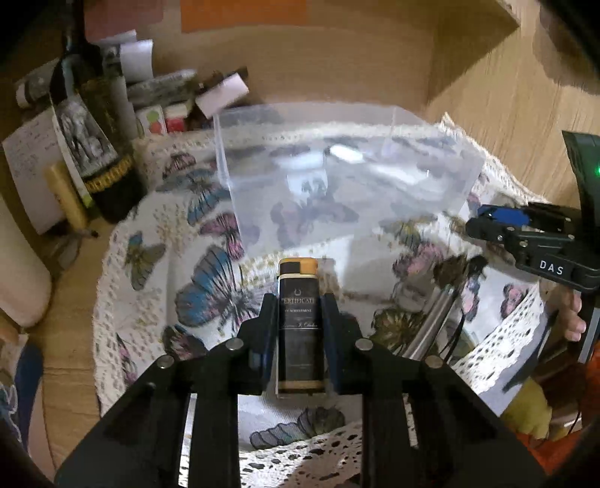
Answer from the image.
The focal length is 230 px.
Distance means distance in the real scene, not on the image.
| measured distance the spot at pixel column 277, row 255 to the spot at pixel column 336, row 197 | 0.063 m |
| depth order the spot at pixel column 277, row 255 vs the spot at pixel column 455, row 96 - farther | The spot at pixel column 455, row 96 |
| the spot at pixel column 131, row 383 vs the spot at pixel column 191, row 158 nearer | The spot at pixel column 131, row 383 |
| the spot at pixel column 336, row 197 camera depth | 0.152 m |
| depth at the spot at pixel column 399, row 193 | 0.172 m |
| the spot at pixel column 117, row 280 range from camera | 0.149 m |
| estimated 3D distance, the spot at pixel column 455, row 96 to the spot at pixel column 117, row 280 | 0.629 m |
